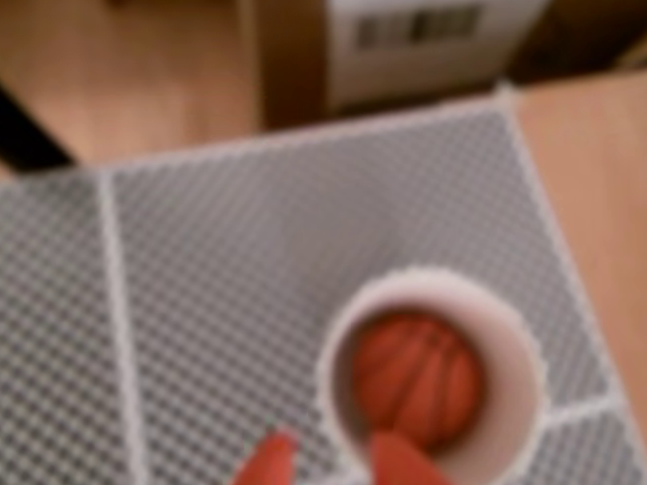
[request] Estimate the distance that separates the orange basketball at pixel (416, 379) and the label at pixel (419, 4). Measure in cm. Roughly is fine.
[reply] 34
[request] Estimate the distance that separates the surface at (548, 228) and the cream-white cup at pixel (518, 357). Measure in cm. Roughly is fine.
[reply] 14
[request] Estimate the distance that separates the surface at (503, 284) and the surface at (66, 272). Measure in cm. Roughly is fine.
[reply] 26
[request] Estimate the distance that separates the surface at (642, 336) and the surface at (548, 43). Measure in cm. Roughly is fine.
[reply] 35
